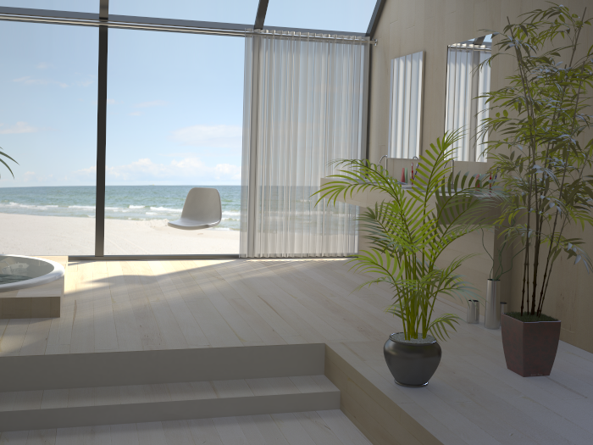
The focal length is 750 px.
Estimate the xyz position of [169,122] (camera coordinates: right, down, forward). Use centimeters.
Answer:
(-284, -224, 1672)

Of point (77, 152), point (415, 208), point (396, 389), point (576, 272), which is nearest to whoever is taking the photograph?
point (396, 389)

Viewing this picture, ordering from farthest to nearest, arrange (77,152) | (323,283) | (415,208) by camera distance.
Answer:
(77,152), (323,283), (415,208)

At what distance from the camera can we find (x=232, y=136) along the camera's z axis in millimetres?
16934

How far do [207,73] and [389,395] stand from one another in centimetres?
1429

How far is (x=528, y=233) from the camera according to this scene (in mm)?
3492

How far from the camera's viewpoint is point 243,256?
686cm

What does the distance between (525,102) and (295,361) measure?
177 centimetres

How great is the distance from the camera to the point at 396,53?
653cm

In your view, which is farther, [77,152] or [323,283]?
[77,152]

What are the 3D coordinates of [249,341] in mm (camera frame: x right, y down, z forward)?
(-252, 634, 4060)

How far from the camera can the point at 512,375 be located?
358 centimetres

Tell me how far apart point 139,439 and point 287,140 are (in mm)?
3952

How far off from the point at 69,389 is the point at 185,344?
0.61 m

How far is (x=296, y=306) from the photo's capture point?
498 cm

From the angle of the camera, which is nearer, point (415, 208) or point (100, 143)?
point (415, 208)

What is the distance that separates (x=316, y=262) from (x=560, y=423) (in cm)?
405

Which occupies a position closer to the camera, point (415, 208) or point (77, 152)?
point (415, 208)

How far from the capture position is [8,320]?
4.35 meters

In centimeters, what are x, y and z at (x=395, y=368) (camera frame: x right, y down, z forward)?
(43, 64, 332)

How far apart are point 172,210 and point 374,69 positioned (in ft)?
34.8

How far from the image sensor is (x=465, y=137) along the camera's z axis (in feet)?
17.5

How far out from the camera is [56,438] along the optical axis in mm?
3349
